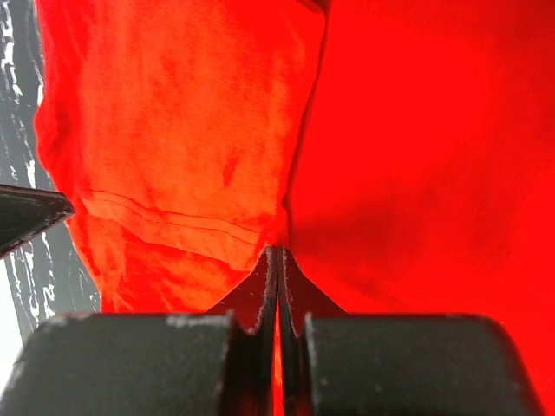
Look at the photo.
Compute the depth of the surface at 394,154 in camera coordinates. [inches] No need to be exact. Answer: 5in
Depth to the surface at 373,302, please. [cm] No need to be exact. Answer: 14cm
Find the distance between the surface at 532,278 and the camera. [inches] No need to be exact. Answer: 4in
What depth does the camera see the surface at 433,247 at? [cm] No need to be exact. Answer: 12cm
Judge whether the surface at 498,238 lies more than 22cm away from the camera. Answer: No
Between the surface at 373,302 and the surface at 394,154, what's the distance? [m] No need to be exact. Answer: 0.06m
